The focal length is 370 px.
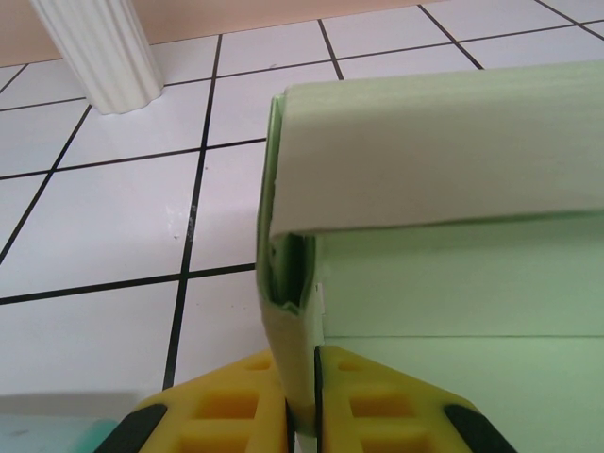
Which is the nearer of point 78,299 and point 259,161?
point 78,299

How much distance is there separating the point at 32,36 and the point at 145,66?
21.5 cm

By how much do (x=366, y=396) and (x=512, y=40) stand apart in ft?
1.08

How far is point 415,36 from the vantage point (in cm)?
31.9

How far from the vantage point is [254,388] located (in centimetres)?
7.0

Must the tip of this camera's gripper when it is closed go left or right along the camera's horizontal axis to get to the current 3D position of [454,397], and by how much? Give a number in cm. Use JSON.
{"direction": "right", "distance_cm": 2.6}

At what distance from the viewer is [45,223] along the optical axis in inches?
8.05

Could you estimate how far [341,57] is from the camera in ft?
1.00

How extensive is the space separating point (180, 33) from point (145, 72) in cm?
15.4

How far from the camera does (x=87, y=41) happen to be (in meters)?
0.24

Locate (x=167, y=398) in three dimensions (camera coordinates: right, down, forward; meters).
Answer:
(-0.024, 0.030, 0.066)

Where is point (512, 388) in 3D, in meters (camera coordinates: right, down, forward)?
(0.071, 0.053, 0.123)

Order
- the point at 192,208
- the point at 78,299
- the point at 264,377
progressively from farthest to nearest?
the point at 192,208 > the point at 78,299 > the point at 264,377

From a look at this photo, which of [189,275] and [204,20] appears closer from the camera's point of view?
[189,275]

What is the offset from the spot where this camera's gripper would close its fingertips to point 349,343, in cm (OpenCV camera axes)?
(1.7, 0.8, 4.3)

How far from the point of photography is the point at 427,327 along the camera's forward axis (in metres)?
0.13

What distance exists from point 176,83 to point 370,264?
267 millimetres

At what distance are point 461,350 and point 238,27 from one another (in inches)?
15.22

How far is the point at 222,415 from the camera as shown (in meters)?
0.07

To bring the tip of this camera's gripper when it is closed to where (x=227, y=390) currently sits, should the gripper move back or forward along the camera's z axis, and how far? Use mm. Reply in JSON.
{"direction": "back", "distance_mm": 23}

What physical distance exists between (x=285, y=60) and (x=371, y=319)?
0.832 ft

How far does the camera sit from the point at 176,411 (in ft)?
0.20

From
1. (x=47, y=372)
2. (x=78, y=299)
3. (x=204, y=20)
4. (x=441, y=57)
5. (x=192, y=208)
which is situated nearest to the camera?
(x=47, y=372)

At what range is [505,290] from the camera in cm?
11.8

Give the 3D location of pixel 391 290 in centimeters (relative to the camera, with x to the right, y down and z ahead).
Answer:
(2.9, 1.9, 11.8)

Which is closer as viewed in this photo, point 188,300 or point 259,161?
point 188,300

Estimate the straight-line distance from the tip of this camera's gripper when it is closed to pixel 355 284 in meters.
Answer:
0.03
